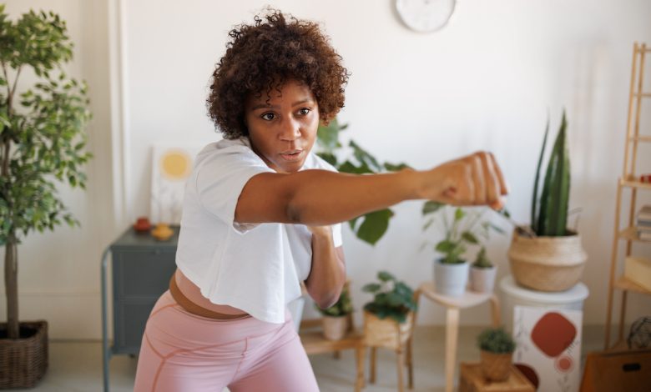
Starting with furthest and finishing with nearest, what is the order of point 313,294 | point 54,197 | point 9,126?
point 54,197, point 9,126, point 313,294

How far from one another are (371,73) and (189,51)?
2.99 ft

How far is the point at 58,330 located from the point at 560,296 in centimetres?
251

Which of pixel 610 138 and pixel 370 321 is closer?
pixel 370 321

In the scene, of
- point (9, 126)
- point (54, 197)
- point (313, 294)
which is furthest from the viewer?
point (54, 197)

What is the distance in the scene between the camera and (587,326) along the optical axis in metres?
3.65

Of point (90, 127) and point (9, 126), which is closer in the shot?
point (9, 126)

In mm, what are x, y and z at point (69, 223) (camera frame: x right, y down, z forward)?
(-1140, 125, 2988)

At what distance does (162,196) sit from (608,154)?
2309 millimetres

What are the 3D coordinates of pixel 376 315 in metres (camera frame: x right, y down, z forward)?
(0.22, 0.51, 2.87)

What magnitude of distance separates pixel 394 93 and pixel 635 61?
45.1 inches

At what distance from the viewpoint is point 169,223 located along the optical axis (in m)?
3.30

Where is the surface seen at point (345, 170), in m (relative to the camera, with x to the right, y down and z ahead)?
(0.08, -0.10, 2.76)

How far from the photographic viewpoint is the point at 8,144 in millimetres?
2846

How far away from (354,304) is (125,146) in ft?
4.71

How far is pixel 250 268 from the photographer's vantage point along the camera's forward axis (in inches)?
50.2

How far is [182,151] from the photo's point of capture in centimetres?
329

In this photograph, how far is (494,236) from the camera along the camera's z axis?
3570 millimetres

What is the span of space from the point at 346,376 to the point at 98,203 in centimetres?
151

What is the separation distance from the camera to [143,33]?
3.23 meters

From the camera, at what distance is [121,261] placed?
2.88 metres

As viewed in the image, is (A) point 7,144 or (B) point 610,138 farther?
(B) point 610,138

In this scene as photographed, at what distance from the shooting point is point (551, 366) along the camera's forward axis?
115 inches
